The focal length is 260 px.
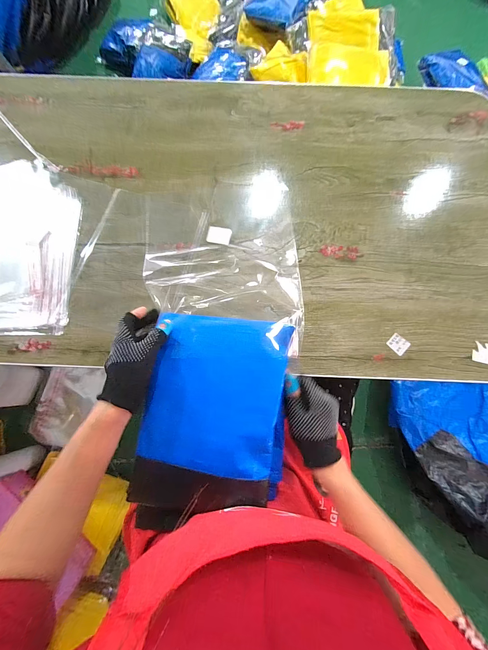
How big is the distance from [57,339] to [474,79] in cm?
148.8

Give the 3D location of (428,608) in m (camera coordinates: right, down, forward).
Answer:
(0.140, 0.215, 0.195)

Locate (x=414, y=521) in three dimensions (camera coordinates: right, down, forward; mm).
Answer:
(503, 580, 762)

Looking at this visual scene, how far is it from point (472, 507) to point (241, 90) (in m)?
1.11

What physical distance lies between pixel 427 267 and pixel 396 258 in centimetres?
5.6

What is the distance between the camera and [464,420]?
0.78m

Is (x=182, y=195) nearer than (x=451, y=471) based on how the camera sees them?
Yes

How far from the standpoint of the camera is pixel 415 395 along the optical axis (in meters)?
0.78

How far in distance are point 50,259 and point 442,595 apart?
2.349 feet

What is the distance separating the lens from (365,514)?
0.32 meters

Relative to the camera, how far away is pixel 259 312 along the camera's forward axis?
0.43 m

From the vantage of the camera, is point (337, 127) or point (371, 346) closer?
point (371, 346)

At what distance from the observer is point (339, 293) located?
0.44 metres

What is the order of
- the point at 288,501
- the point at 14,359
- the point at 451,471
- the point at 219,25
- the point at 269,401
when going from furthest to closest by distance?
the point at 219,25 > the point at 451,471 > the point at 14,359 > the point at 288,501 > the point at 269,401

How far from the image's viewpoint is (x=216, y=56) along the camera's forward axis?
1.01m

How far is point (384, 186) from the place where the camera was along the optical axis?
48.5cm

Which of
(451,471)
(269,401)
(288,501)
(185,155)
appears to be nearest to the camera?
(269,401)

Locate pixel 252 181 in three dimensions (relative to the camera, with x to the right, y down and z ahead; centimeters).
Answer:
(1.7, -27.0, 48.5)

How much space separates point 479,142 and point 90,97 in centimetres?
78.8

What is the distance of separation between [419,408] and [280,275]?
654mm

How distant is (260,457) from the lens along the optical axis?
32.7 cm

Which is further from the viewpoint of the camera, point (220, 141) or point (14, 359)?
point (220, 141)

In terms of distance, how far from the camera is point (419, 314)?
16.91 inches
